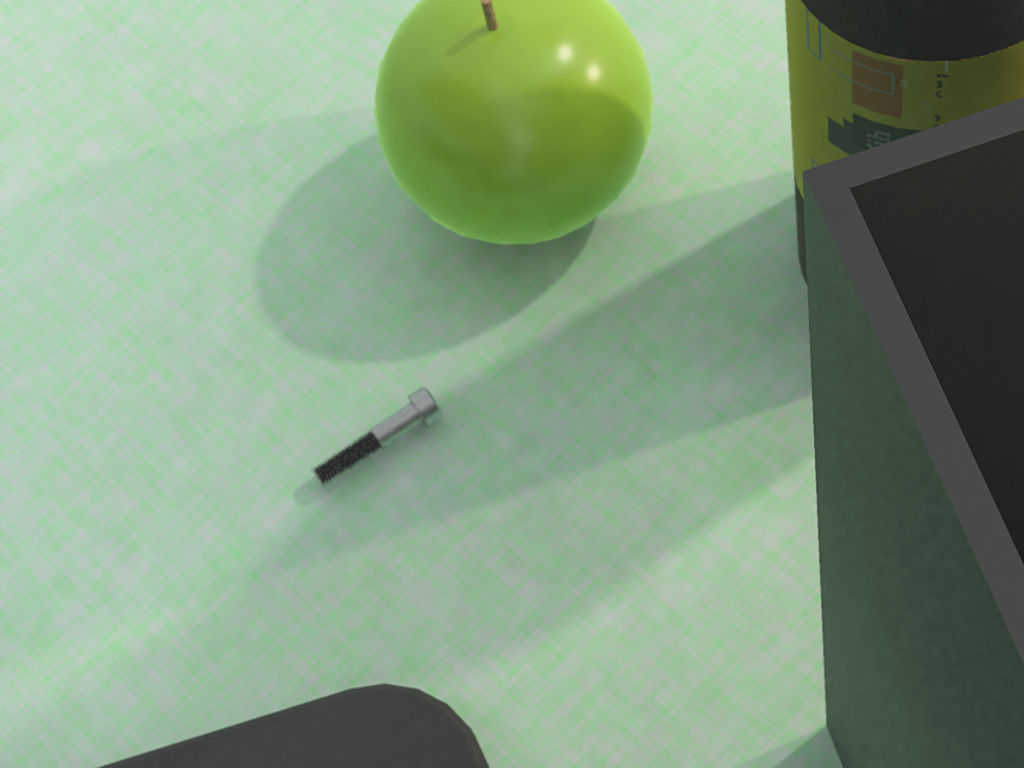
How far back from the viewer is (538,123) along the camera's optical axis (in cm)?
44.9

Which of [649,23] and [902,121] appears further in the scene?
[649,23]

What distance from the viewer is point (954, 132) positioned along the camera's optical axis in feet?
0.774

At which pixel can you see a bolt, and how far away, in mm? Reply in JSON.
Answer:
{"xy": [382, 434], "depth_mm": 472}

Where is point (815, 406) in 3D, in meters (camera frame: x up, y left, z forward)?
(-0.003, -0.045, 0.289)

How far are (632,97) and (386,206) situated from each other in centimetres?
8.2

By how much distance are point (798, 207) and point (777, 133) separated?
0.052 m

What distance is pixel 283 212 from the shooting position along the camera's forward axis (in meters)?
0.515

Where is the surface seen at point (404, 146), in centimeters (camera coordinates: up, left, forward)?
(5.6, 2.5, 46.2)

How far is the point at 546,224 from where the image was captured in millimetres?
467

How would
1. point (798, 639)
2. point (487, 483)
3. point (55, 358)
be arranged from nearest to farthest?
point (798, 639)
point (487, 483)
point (55, 358)

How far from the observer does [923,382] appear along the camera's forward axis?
0.726 feet

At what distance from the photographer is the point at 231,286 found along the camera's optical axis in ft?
1.663

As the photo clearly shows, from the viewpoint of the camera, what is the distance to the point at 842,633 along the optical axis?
347 mm

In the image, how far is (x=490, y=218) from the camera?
1.521 feet

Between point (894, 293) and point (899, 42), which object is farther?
point (899, 42)

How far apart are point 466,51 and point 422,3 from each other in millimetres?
26

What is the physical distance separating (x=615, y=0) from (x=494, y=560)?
165 millimetres
